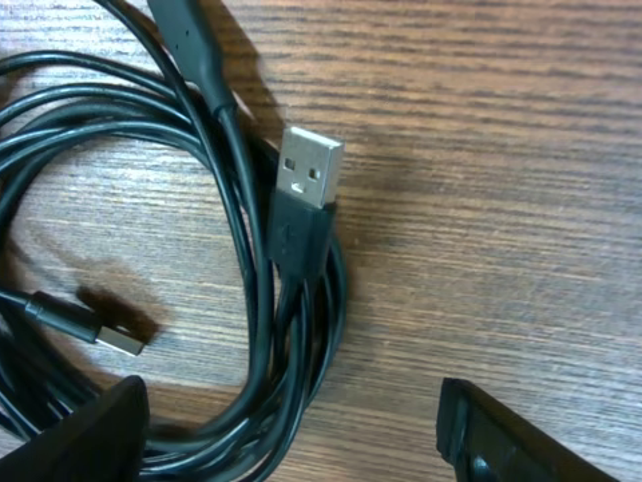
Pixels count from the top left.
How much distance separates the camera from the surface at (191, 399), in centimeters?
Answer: That's 13.6 cm.
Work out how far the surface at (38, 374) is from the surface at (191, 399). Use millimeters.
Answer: Estimated: 50 mm.
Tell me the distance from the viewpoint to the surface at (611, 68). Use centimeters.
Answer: Looks like 9.9 cm.
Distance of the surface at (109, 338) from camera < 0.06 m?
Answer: No
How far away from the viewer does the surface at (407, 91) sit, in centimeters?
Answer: Estimated at 10.5 cm.
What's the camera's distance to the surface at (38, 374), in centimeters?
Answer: Roughly 13.4 cm.
